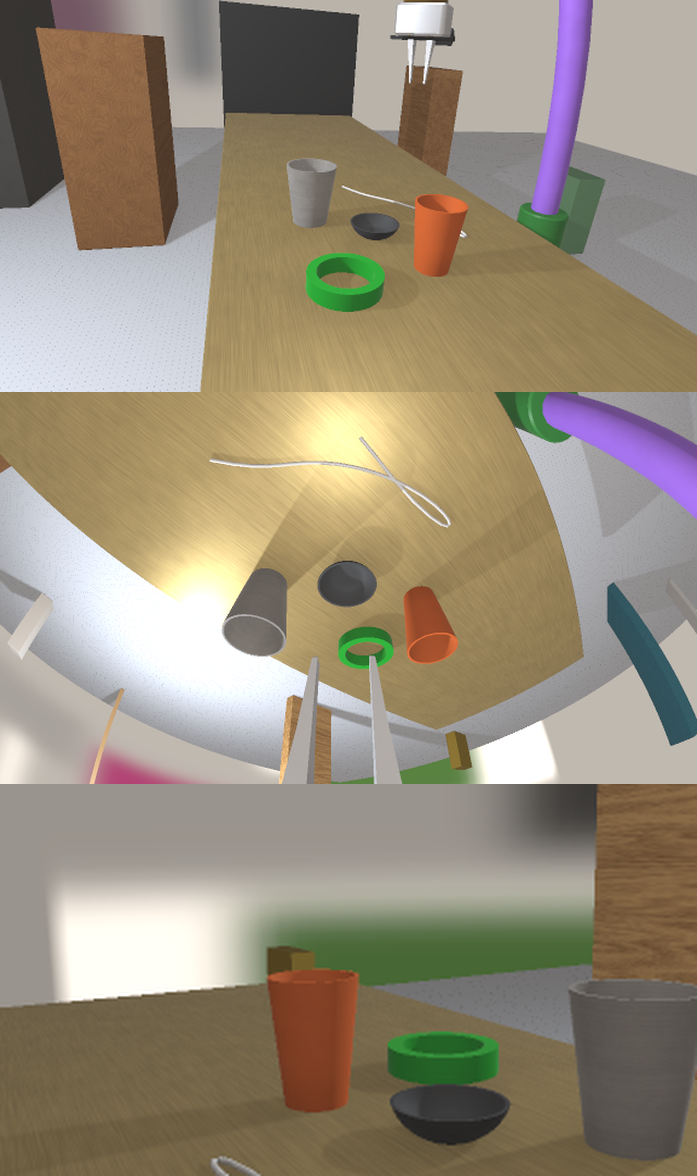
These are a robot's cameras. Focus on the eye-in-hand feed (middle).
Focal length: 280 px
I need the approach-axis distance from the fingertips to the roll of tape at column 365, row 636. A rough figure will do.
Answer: 22 cm more.
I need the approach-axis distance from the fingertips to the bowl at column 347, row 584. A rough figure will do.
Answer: 24 cm more.
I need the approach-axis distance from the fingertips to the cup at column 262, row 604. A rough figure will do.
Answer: 16 cm more.
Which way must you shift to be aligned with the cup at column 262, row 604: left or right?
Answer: Hmm, left.
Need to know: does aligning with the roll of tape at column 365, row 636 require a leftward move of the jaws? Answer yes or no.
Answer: no
